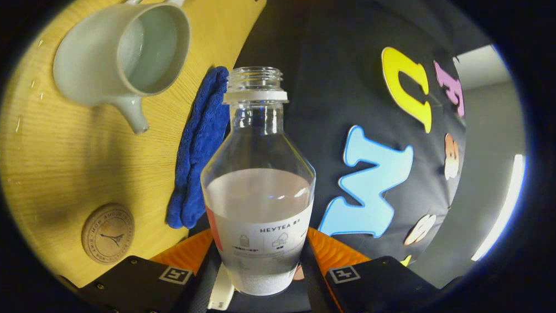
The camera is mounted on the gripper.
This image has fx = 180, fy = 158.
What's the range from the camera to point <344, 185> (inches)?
18.8 in
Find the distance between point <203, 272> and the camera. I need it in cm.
7.0 cm
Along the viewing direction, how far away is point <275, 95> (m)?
0.080 m
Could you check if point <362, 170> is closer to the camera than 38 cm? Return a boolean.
false
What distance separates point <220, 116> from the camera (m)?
0.346 m
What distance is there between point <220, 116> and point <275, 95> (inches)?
11.7 in
